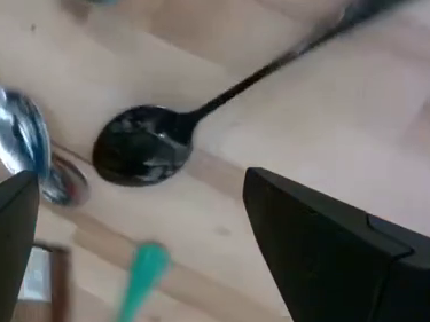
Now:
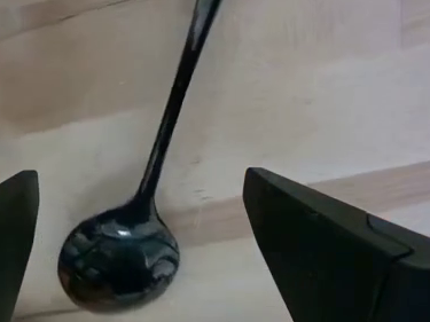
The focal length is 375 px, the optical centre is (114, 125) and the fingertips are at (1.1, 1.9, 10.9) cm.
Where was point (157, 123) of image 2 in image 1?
[229, 85]
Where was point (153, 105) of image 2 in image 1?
[235, 73]
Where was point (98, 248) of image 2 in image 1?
[130, 136]
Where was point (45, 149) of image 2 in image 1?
[154, 52]
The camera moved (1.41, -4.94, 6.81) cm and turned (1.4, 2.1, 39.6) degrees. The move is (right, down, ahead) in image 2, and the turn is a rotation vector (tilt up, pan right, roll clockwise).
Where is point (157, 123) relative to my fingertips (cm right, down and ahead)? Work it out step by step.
In image 1: (229, 85)
Lens distortion: small
Without the rotation = (229, 85) rotated by (-1.4, -2.1, -39.6) degrees = (167, 35)
Disparity in y = 35 - 123 = -88 px
Pixels from centre = 35 - 125 = -90 px
Depth = (focal length * move down - pixels from centre * move ahead) / disparity = (375 * (-4.94) - (-90) * 6.81) / (-88) = (-1852.5 - (-612.9)) / (-88) = -1239.6 / (-88) = 14.1 cm
Right of the camera = (x - centre x) * depth / focal length = (157 - 114) * 14.1 / 375 = 1.6 cm
Down from the camera = (y - centre y) * depth / focal length = (123 - 125) * 14.1 / 375 = -0.1 cm
From the fingertips = (right, down, depth) - fingertips = (1.6, -0.1, 14.1) - (1.1, 1.9, 10.9) = (0.5, -2.0, 3.2) cm
Would the fingertips close on that exact spot? no
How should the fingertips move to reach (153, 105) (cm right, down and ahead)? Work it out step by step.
In image 1: (235, 73)
Lens distortion: small
Without the rotation = (235, 73) rotated by (-1.4, -2.1, -39.6) degrees = (164, 22)
Disparity in y = 22 - 105 = -83 px
Pixels from centre = 22 - 125 = -103 px
Depth = (focal length * move down - pixels from centre * move ahead) / disparity = (375 * (-4.94) - (-103) * 6.81) / (-83) = (-1852.5 - (-701.43)) / (-83) = -1151.07 / (-83) = 13.9 cm
Right of the camera = (x - centre x) * depth / focal length = (153 - 114) * 13.9 / 375 = 1.4 cm
Down from the camera = (y - centre y) * depth / focal length = (105 - 125) * 13.9 / 375 = -0.7 cm
From the fingertips = (right, down, depth) - fingertips = (1.4, -0.7, 13.9) - (1.1, 1.9, 10.9) = (0.3, -2.6, 3.0) cm
Would the fingertips close on that exact spot? no
